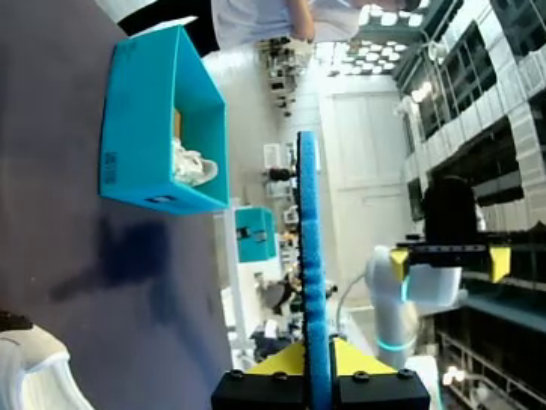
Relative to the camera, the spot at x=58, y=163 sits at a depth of 14.6in.
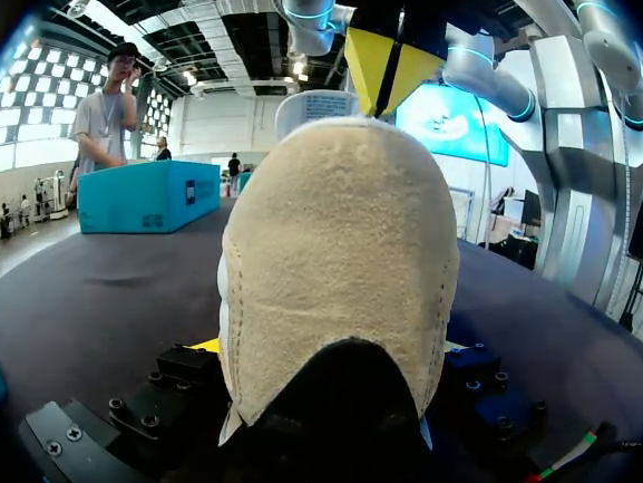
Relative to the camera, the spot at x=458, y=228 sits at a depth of 121.7in.
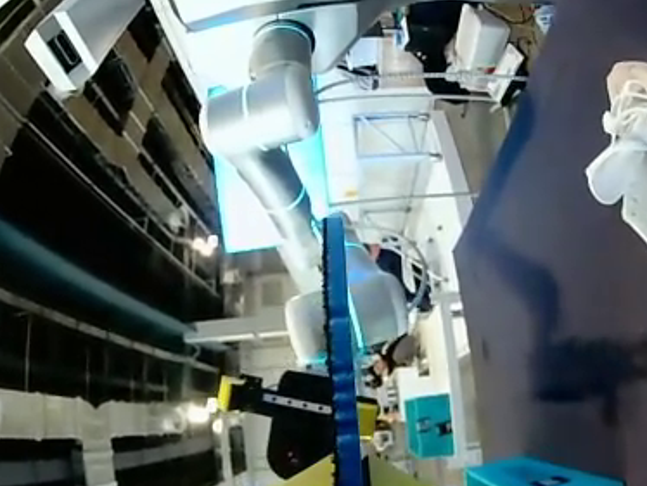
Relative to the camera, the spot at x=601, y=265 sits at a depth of 15.4in.
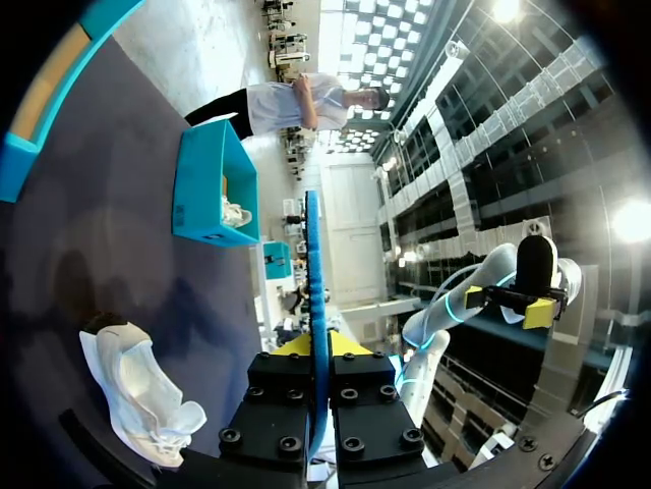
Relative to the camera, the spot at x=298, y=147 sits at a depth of 274.0in.
